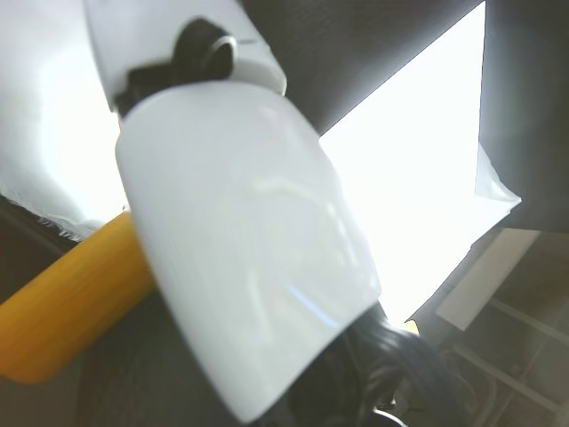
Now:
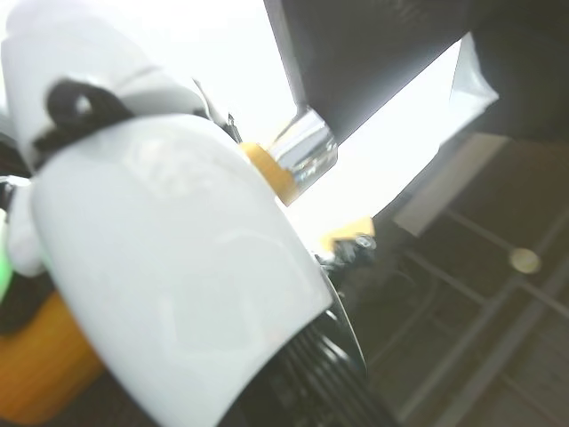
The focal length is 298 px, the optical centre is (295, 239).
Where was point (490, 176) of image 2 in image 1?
[534, 264]
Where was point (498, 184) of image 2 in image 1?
[545, 272]
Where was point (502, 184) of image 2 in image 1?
[550, 271]
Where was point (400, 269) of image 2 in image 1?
[449, 366]
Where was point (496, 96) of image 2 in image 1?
[518, 199]
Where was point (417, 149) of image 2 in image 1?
[451, 250]
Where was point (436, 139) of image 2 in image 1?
[467, 239]
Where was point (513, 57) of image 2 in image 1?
[526, 168]
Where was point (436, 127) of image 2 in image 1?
[466, 229]
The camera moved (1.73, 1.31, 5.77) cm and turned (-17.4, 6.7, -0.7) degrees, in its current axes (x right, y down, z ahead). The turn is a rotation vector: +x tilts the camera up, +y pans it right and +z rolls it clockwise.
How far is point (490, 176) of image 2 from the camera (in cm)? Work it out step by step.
In image 1: (534, 264)
Lens distortion: too large to triangulate
Depth ≈ 209.1 cm
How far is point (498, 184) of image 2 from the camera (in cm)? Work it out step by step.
In image 1: (545, 272)
Lens distortion: too large to triangulate
Depth ≈ 207.1 cm
